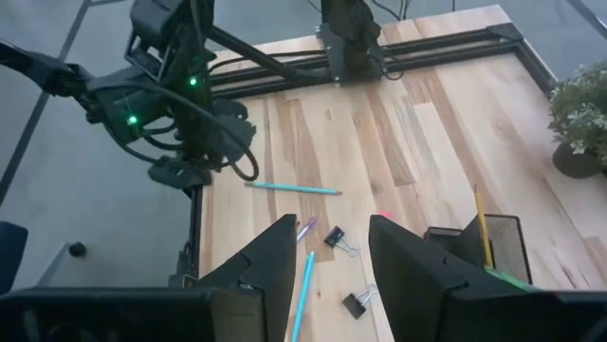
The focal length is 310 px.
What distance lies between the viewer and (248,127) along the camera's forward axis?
0.437 metres

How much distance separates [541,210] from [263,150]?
0.514m

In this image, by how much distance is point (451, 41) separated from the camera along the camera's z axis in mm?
724

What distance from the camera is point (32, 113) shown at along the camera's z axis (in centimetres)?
205.5

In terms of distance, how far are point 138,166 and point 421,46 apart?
1.602m

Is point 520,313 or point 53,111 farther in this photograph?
point 53,111

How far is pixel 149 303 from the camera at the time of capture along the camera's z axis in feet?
0.114

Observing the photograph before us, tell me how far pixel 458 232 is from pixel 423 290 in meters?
0.489

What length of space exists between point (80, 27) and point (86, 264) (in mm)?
2183

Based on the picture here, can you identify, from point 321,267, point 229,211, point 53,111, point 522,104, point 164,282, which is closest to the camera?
point 321,267

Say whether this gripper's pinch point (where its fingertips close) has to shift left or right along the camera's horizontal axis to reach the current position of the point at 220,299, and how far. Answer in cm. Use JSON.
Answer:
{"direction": "left", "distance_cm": 2.0}

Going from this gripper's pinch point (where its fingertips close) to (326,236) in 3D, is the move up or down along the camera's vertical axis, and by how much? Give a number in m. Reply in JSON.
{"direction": "down", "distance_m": 0.091}

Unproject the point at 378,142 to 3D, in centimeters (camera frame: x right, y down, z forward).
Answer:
(15.0, -6.0, 61.8)

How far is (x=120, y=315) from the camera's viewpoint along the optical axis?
0.115 feet

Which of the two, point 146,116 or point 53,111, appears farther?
point 53,111

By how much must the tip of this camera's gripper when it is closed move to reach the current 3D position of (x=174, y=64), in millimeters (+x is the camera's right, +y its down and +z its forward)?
(-152, -137, 225)

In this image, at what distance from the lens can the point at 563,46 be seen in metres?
1.847

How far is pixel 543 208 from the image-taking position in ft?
1.691

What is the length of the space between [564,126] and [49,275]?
192.4cm

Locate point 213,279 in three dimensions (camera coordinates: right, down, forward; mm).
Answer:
(-18, 21, 61)

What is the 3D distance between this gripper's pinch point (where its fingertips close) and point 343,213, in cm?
44.8

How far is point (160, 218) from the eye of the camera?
1549 mm

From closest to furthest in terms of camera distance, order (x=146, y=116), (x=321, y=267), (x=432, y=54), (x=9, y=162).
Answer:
1. (x=146, y=116)
2. (x=321, y=267)
3. (x=432, y=54)
4. (x=9, y=162)

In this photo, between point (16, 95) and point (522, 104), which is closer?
point (522, 104)

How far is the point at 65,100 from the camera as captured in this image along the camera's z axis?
6.870 ft

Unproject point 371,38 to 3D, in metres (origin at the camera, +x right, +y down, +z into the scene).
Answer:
(0.142, -0.284, 0.649)

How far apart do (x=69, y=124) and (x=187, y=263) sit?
202.1cm
